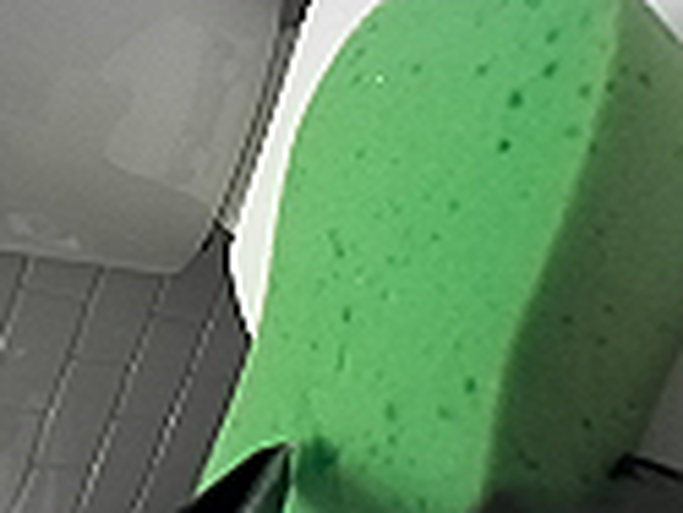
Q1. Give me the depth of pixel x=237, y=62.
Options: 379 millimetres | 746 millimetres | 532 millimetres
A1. 379 millimetres

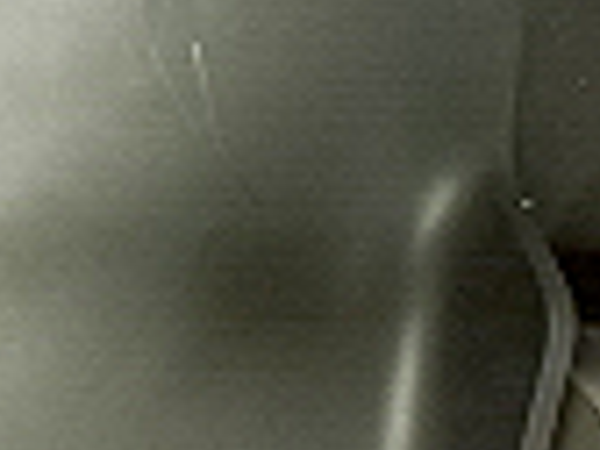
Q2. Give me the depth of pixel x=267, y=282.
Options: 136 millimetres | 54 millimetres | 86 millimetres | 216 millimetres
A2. 216 millimetres

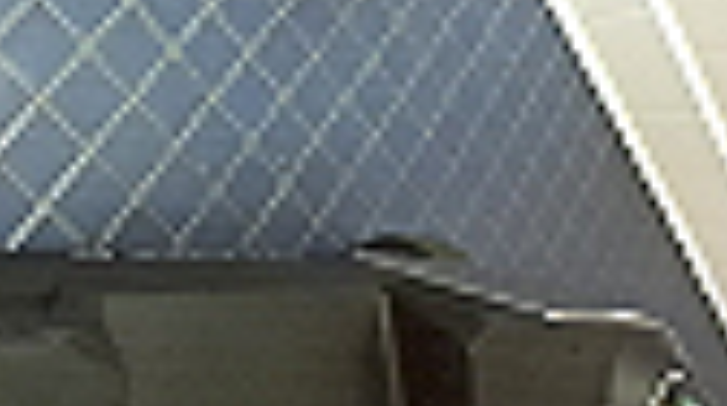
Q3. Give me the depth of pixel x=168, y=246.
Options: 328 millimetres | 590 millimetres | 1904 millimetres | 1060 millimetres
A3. 590 millimetres

